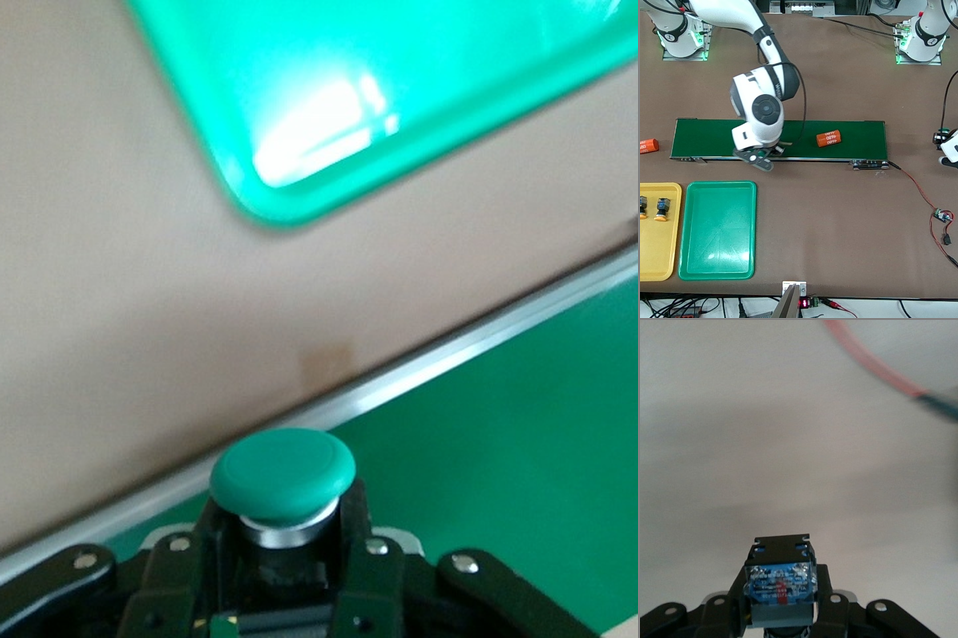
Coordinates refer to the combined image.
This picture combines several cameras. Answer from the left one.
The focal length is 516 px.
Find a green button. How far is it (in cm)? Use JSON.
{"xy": [285, 475], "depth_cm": 13.4}
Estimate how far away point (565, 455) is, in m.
0.216
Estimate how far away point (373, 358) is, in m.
0.271
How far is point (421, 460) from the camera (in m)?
0.207
